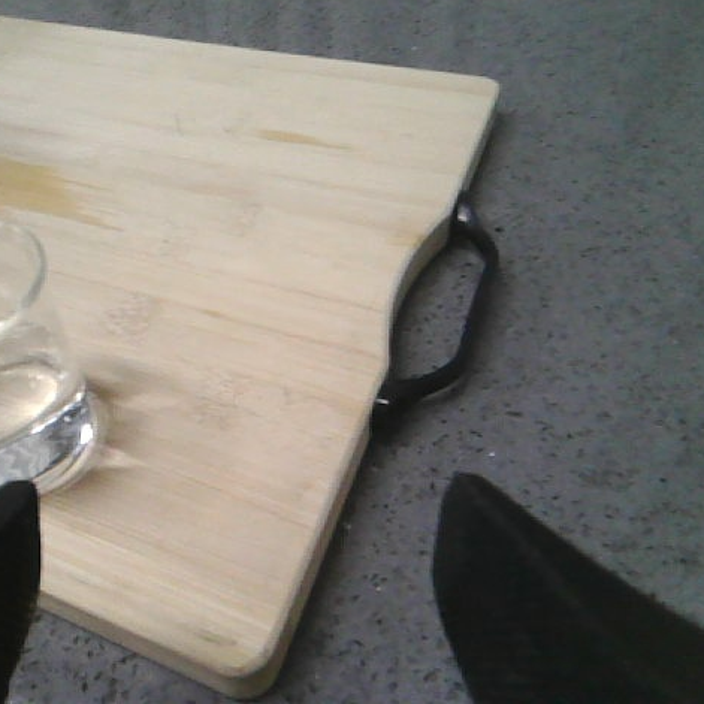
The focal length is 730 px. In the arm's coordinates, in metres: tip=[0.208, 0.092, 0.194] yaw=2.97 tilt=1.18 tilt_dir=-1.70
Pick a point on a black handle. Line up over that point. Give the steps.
Black handle: pixel (398, 393)
Going straight down, the gripper lands at: (286, 681)
Offset right in the image ≈ 0.038 m
Offset up in the image ≈ 0.080 m
Image right, in the arm's axes = (cos(yaw), sin(yaw)) = (cos(2.97), sin(2.97)) = (-0.985, 0.171)
Image up, in the arm's axes = (-sin(yaw), cos(yaw)) = (-0.171, -0.985)
Move = offset right × image right + offset up × image up = 0.038 × (-0.985, 0.171) + 0.080 × (-0.171, -0.985) = (-0.051, -0.072) m
New position = tip + move = (0.208, 0.092) + (-0.051, -0.072) = (0.157, 0.020) m
Length of the move = √((-0.051)² + (-0.072)²) = 0.088 m
Already lined up (within 0.02 m)? 0.088 ≥ 0.02, so no
